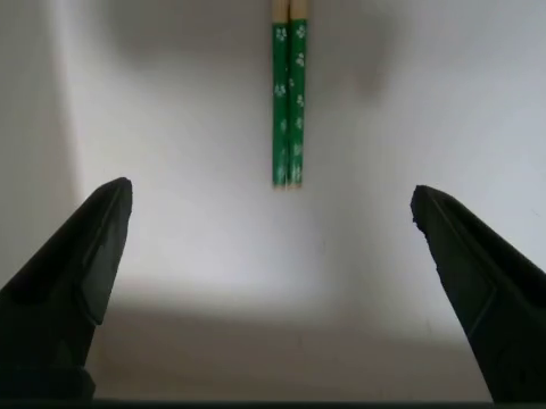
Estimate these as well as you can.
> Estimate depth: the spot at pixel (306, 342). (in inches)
approximately 9.8 inches
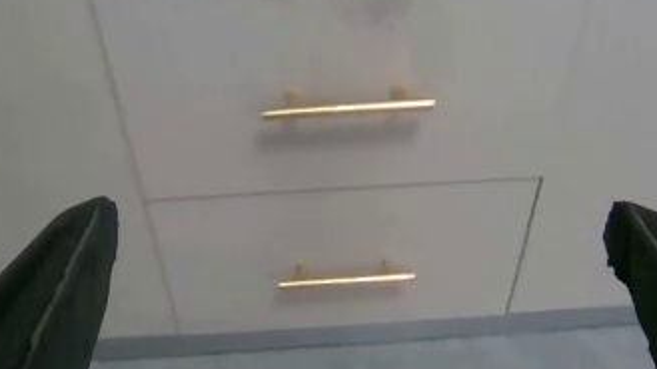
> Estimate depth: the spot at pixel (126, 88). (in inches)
approximately 23.2 inches
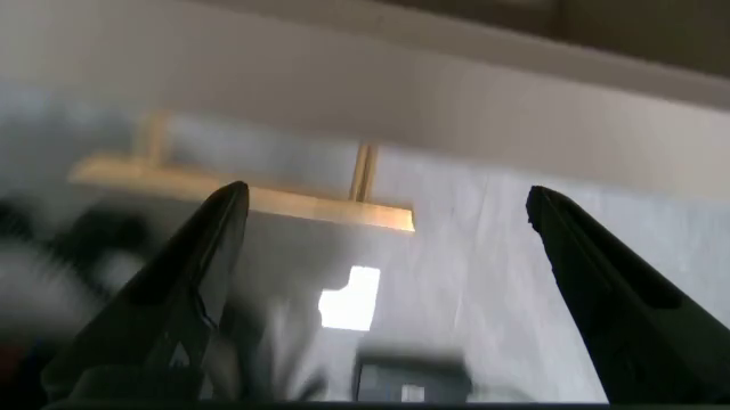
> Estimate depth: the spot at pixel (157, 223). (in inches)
approximately 9.6 inches
